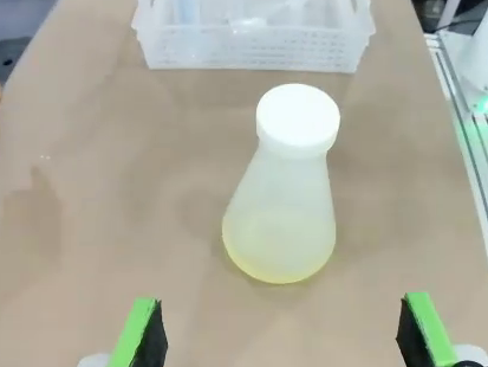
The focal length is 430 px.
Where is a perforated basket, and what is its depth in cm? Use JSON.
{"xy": [327, 39], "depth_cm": 47.8}
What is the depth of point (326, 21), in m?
0.60
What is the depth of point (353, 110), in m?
0.50
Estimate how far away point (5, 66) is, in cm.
110.7
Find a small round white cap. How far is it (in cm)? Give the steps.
Location: (297, 114)
Edges: (256, 119), (339, 119)
Span in the image = 339 - 256 = 83 px
True span ≈ 4.9 cm
Distance from the camera = focal length × true span / span in the image = 430 × 4.9 / 83 = 25.4 cm
